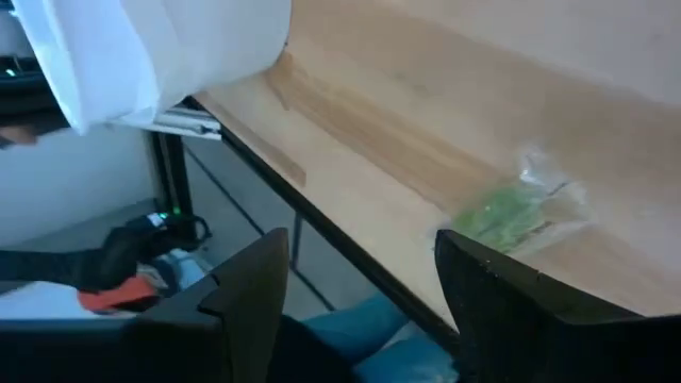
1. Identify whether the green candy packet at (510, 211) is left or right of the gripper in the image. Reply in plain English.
Measured against the claw, the green candy packet at (510, 211) lies right.
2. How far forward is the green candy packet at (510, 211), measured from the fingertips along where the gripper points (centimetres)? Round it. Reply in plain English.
The along-axis distance from the fingertips to the green candy packet at (510, 211) works out to 4 centimetres.
